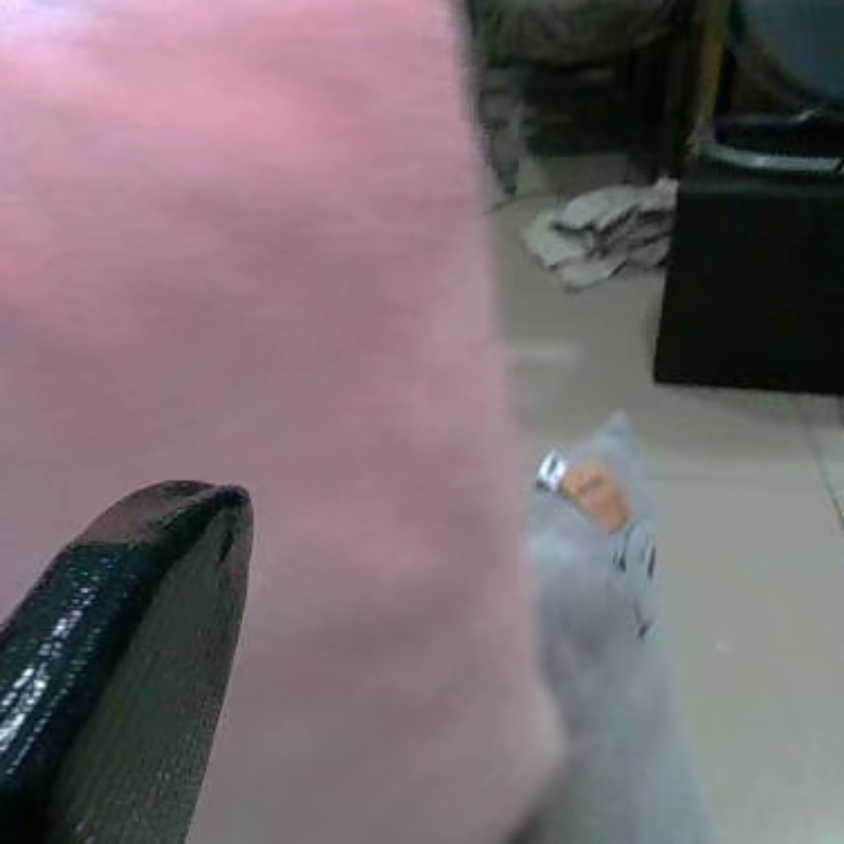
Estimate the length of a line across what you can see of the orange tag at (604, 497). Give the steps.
Physical size ≈ 5.1 cm
Edge pixels: (571, 467), (628, 518)
Size in the image = √((628 - 571)² + (518 - 467)²) = 76 px
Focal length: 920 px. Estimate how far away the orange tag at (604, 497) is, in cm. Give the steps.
Depth = focal length × physical size / size in the image = 920 × 5.1 / 76 = 61.7 cm
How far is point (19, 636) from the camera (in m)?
0.066
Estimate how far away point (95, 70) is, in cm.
20.8
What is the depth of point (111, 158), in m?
0.204
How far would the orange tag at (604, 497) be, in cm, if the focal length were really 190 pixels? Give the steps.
Depth = focal length × physical size / size in the image = 190 × 5.1 / 76 = 12.7 cm
